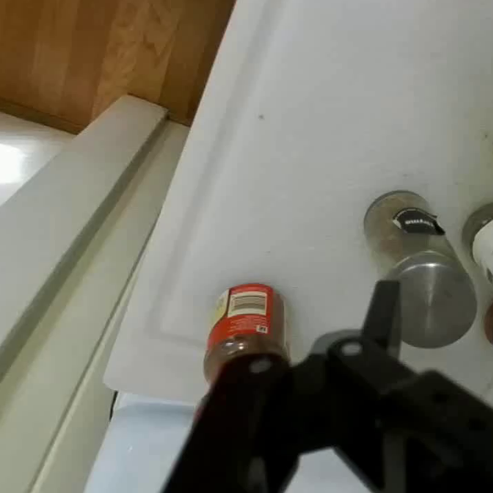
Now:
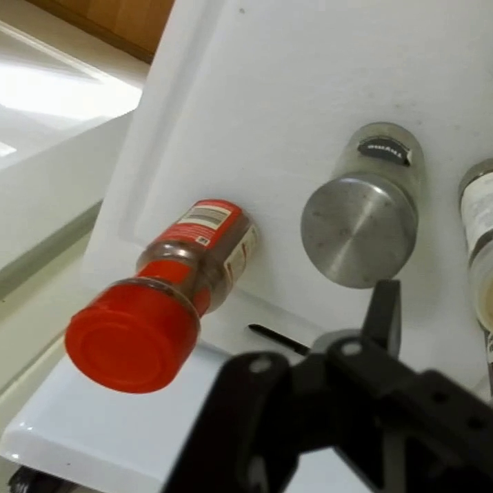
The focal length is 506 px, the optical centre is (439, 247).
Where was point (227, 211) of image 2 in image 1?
[263, 293]
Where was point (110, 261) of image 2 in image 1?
[139, 360]
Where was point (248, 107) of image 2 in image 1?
[271, 198]
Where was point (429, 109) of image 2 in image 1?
[433, 173]
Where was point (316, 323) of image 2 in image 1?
hidden
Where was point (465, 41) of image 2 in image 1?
[459, 115]
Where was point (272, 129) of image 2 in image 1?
[294, 213]
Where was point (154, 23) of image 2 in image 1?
[9, 68]
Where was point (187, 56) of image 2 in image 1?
[209, 163]
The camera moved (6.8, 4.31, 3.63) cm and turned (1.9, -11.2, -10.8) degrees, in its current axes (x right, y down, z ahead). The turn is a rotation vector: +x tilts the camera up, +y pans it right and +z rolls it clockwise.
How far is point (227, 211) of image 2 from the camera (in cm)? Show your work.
In image 1: (263, 293)
Lens distortion: small
Corrected for the turn = (263, 293) rotated by (-1.9, 11.2, 10.8) degrees = (361, 284)
Disparity in x = 361 - 227 = 134 px
Pixels from centre = 361 - 439 = -78 px
Depth = (focal length * move right - pixels from centre * move ahead) / disparity = (506 * 6.8 - (-78) * 3.63) / 134 = (3440.8 - (-283.14)) / 134 = 3723.94 / 134 = 27.8 cm
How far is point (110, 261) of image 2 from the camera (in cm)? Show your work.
In image 1: (139, 360)
Lens distortion: small
Corrected for the turn = (139, 360) rotated by (-1.9, 11.2, 10.8) degrees = (243, 322)
Disparity in x = 243 - 110 = 133 px
Pixels from centre = 243 - 439 = -196 px
Depth = (focal length * move right - pixels from centre * move ahead) / disparity = (506 * 6.8 - (-196) * 3.63) / 133 = (3440.8 - (-711.48)) / 133 = 4152.28 / 133 = 31.2 cm
